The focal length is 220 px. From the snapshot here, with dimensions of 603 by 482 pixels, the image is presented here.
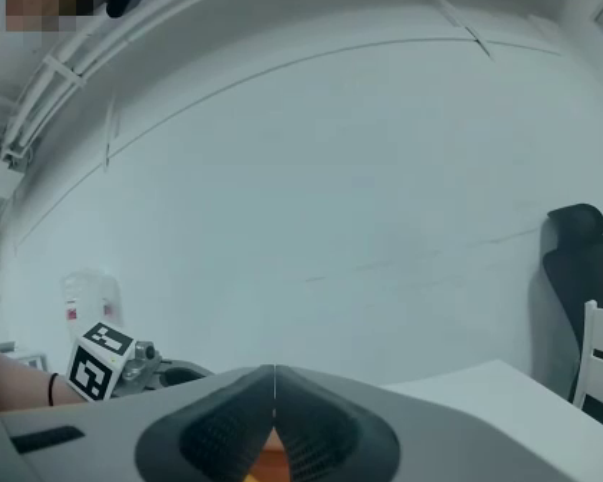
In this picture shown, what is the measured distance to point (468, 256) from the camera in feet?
2.31

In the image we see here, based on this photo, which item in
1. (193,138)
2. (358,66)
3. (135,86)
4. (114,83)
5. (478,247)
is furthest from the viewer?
(114,83)

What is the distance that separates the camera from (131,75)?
1.26 metres

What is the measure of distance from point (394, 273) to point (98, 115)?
245.7 centimetres

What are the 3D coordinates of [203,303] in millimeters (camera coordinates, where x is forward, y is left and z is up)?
(859, 425, -270)

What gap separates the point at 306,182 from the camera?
0.85m

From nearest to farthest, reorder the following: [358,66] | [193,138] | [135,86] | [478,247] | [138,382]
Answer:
[138,382] → [478,247] → [358,66] → [193,138] → [135,86]

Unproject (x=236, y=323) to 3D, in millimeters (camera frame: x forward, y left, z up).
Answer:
(821, 264, -337)

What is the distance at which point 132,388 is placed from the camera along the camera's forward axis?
0.16 metres

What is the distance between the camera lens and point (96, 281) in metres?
0.89

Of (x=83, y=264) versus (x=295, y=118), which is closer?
(x=295, y=118)

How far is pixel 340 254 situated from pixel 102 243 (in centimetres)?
140.8

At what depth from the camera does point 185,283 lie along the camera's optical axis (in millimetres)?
888

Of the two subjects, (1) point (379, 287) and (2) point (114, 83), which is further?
(2) point (114, 83)

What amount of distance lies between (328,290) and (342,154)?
53.5cm

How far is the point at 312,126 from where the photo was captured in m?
0.88

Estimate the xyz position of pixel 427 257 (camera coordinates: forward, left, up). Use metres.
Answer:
(0.733, -0.454, -0.055)

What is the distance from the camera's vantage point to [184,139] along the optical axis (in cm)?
100.5

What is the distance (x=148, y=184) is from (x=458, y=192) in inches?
57.77

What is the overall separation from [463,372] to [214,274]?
91.7 cm

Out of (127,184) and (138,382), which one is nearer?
(138,382)

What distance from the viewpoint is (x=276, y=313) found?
0.80 m

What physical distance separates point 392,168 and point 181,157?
99.4 cm
